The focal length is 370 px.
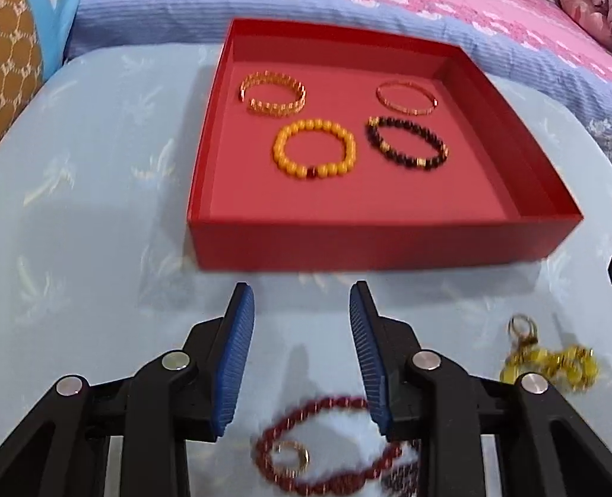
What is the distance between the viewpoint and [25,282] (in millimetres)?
172

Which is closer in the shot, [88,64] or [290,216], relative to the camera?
[290,216]

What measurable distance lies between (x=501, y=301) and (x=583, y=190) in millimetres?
196

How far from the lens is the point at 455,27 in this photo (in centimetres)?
39.5

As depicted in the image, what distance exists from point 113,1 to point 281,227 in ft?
1.316

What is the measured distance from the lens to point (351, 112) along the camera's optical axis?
0.299m

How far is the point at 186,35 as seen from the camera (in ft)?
1.209

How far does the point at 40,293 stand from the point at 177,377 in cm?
15.9

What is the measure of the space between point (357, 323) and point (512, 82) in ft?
1.505

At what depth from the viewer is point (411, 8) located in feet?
1.361

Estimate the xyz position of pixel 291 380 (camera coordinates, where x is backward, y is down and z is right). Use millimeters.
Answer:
(-174, 66, -7)

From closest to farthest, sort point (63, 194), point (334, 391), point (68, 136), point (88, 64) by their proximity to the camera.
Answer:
point (334, 391), point (63, 194), point (68, 136), point (88, 64)

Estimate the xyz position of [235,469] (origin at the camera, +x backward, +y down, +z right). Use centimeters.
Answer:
(-14.6, 10.4, -3.1)

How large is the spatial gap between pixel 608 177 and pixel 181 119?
46.3 cm

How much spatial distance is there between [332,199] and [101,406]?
195 millimetres

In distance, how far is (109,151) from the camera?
0.240 m

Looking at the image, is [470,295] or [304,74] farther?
[304,74]

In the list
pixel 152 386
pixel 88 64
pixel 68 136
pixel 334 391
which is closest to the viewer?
pixel 152 386

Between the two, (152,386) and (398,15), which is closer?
(152,386)

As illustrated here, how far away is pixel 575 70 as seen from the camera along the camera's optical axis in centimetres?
42.7

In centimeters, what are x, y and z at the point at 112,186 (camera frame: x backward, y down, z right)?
(-22.2, -3.9, -13.2)

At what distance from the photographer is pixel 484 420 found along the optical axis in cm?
7.0

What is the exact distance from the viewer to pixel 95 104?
26.7 centimetres
